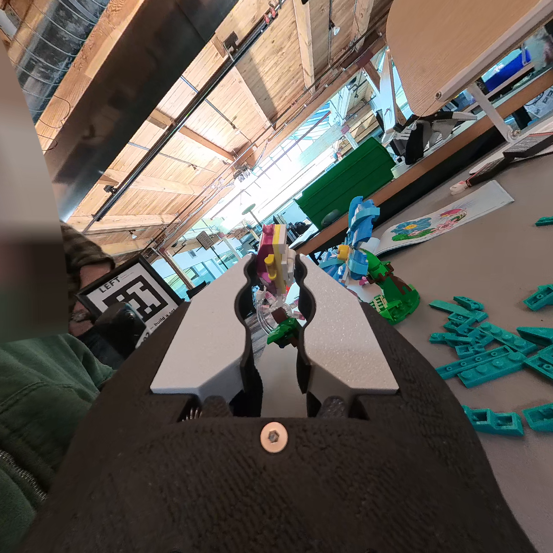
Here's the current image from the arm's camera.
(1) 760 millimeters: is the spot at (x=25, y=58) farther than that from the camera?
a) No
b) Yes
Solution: b
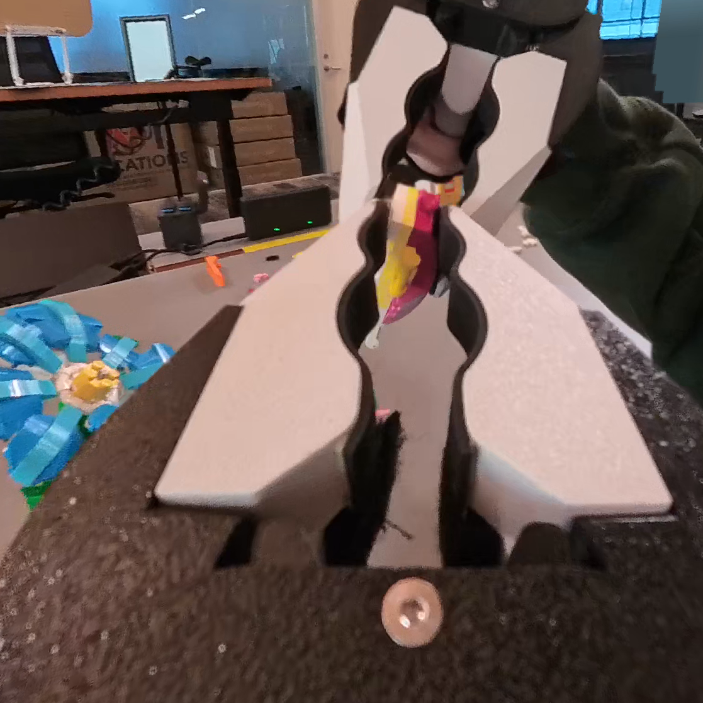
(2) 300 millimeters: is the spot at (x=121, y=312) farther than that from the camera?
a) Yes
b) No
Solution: a
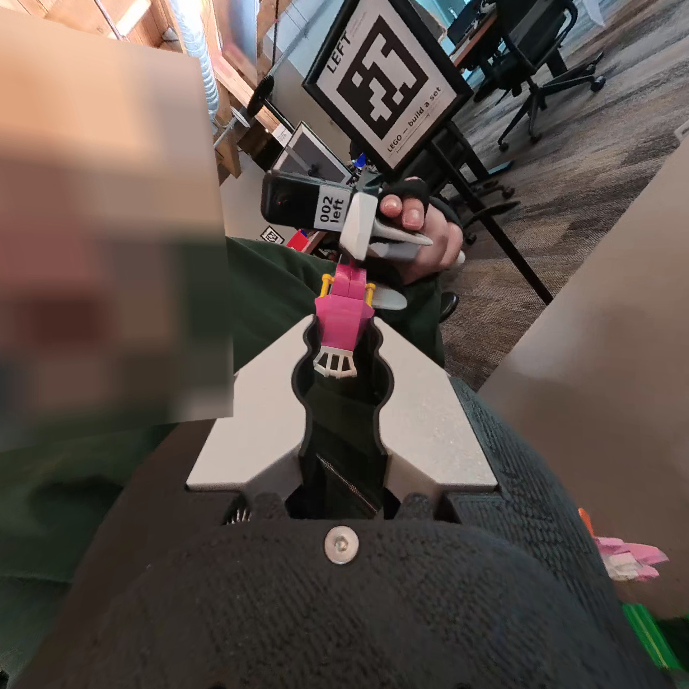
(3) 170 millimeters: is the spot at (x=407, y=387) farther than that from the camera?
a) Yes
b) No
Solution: b
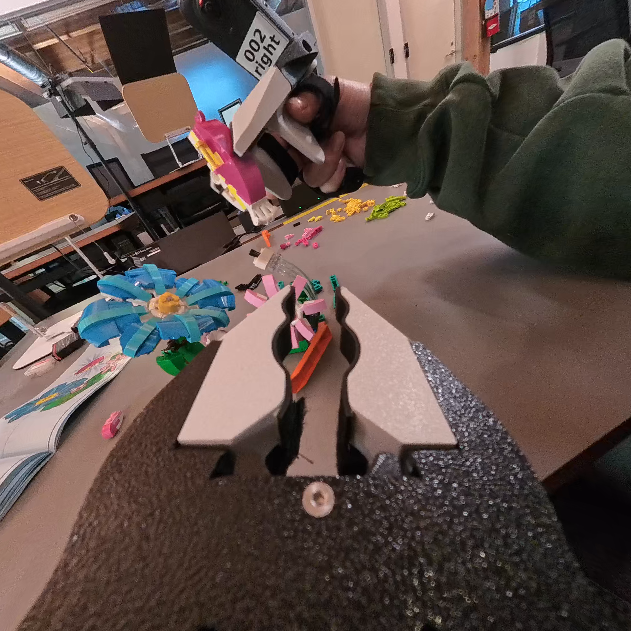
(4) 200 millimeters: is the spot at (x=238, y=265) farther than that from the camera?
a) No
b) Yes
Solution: b
